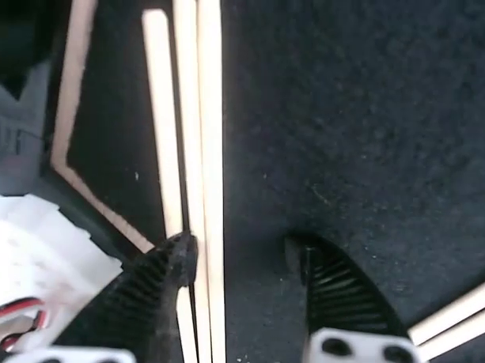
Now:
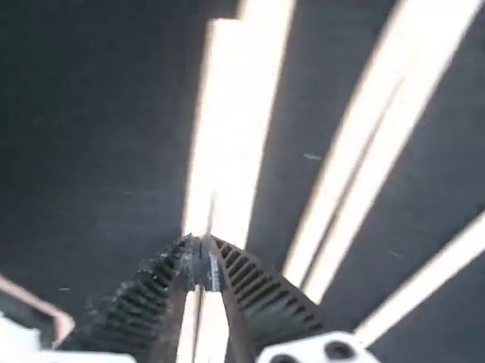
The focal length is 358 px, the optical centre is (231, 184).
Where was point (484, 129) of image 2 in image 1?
out of view
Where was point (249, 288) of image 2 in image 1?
on the gripper
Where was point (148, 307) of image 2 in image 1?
on the gripper
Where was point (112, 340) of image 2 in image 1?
on the gripper
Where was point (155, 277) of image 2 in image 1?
on the gripper
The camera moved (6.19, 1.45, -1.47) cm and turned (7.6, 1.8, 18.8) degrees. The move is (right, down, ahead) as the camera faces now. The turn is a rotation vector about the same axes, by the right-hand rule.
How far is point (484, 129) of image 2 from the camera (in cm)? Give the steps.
In image 1: out of view, so can't triangulate
Depth by eye ~ 11.9 cm
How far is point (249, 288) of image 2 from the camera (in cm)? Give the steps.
In image 1: it moves with the camera, so can't triangulate
Depth by eye ~ 9.8 cm
